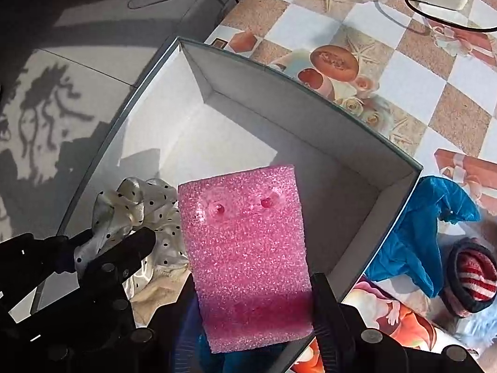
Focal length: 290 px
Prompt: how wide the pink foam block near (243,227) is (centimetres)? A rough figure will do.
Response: approx. 4 cm

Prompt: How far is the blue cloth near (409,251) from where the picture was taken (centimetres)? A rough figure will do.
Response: approx. 20 cm

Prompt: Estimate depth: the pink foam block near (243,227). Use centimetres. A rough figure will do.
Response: approx. 10 cm

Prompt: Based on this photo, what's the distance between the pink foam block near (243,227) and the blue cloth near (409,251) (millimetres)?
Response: approx. 161 mm

